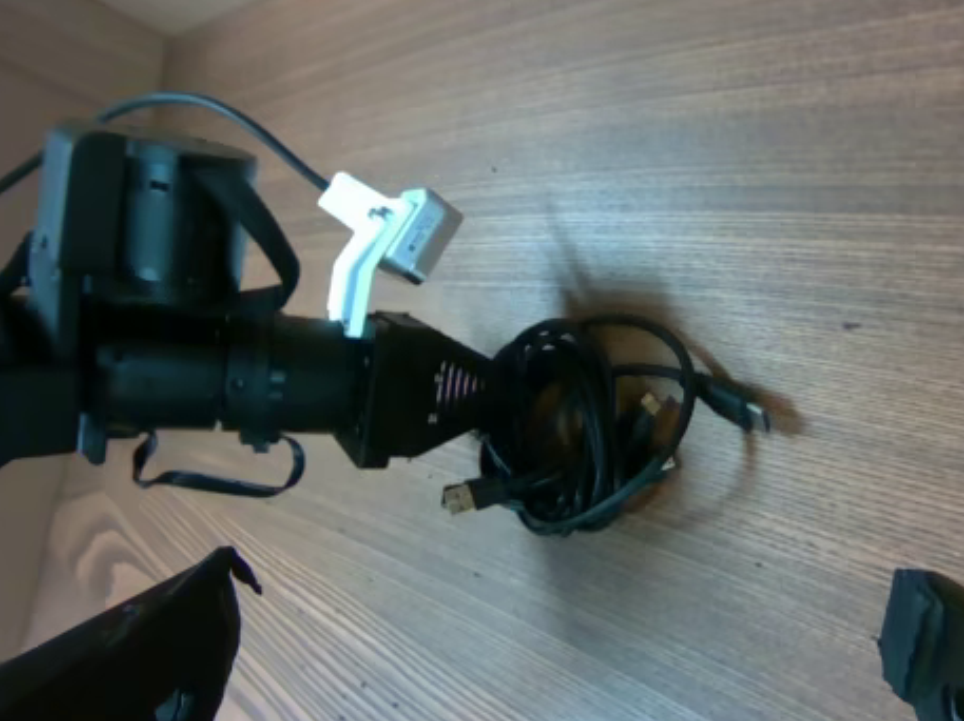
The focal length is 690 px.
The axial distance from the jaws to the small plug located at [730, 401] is 8.2 inches.
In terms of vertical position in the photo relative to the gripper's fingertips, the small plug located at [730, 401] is further up.
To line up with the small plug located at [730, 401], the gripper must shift right.
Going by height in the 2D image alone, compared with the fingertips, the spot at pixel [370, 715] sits lower.
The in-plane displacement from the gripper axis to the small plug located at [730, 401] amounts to 2.9 inches to the right and 3.2 inches down.
